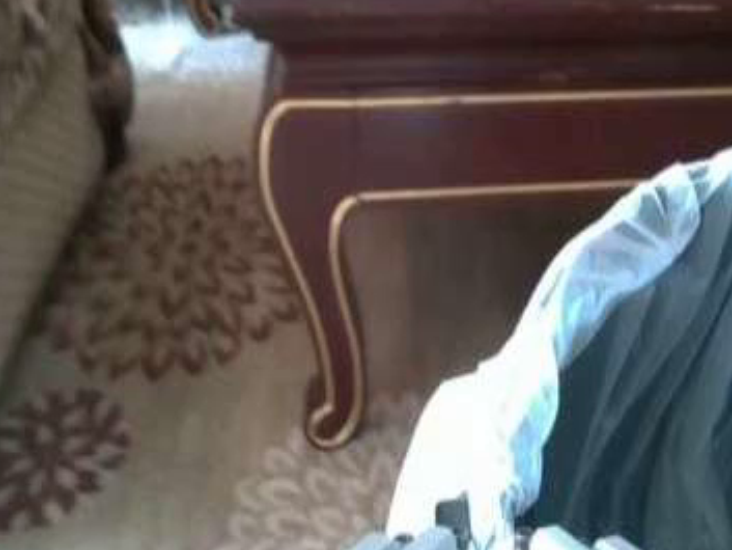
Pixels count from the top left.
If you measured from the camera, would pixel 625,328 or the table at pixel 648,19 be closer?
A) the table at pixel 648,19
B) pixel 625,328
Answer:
B
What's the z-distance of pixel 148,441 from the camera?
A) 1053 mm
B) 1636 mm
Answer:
A
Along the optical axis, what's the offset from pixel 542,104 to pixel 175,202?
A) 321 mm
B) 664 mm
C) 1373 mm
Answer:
B
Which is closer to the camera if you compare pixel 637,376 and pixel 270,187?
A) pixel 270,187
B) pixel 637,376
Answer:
B
